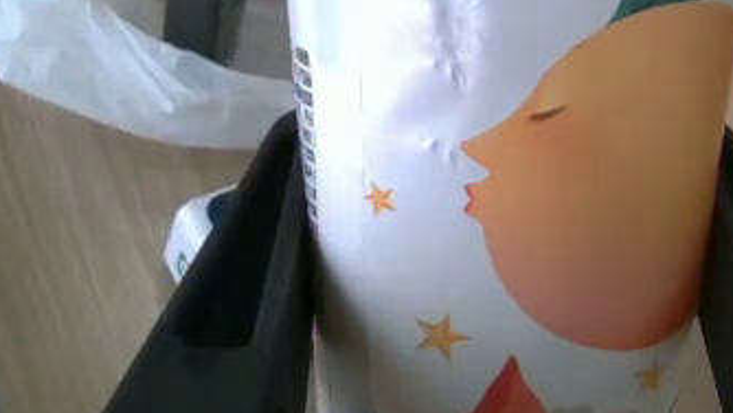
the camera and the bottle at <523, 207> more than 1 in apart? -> yes
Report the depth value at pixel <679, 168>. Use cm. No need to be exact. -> 9 cm
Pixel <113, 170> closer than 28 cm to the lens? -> no
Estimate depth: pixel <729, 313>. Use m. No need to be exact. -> 0.10 m
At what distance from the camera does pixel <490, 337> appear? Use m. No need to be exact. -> 0.10 m
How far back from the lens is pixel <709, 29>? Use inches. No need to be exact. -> 3 in
